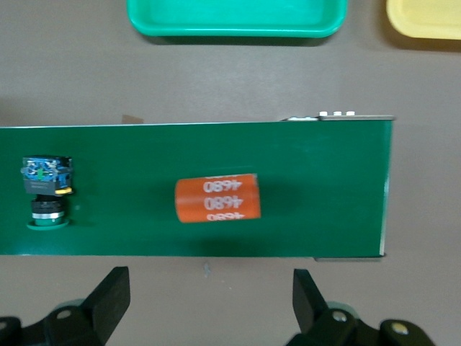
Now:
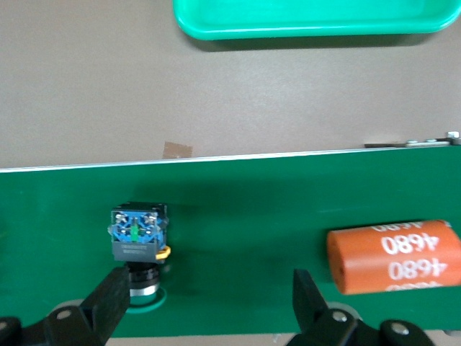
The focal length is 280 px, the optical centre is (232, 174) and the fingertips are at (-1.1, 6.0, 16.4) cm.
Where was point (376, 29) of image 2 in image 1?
[279, 34]
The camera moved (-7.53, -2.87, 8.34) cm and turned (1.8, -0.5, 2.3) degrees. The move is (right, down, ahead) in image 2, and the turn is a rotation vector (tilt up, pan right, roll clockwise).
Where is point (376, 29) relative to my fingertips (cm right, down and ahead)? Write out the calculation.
Same point in image 1: (279, 34)
Lens distortion: small
Corrected for the turn = (279, 34) rotated by (-1.8, 0.5, -2.3) degrees = (275, 43)
Shift in x = 275 - 376 = -101 px
Pixels from centre = 275 - 232 = 43 px
Depth = (focal length * move right - pixels from centre * move ahead) / shift = (280 * (-7.53) - 43 * 8.34) / (-101) = (-2108.4 - 358.62) / (-101) = -2467.02 / (-101) = 24.4 cm
Right of the camera: about 12.7 cm
Down from the camera: about -12.7 cm
From the fingertips = (right, down, depth) - fingertips = (12.7, -12.7, 24.4) - (-1.1, 6.0, 16.4) = (13.8, -18.7, 8.0) cm
Between the fingers? no
